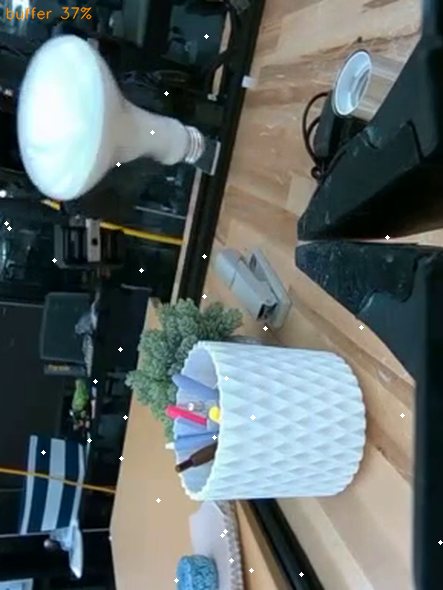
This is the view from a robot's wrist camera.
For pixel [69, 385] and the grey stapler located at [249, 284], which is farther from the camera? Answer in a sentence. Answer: Measured from the camera, the farther of pixel [69, 385] and the grey stapler located at [249, 284] is pixel [69, 385].
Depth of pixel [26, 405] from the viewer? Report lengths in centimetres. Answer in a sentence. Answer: Seen from the camera, pixel [26, 405] lies at a depth of 343.0 cm.
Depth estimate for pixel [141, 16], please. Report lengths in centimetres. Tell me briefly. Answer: The z-distance from the camera to pixel [141, 16] is 100.9 cm.
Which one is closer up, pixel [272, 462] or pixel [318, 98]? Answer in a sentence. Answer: Out of pixel [272, 462] and pixel [318, 98], closest to the camera is pixel [272, 462].
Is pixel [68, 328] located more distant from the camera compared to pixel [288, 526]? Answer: yes
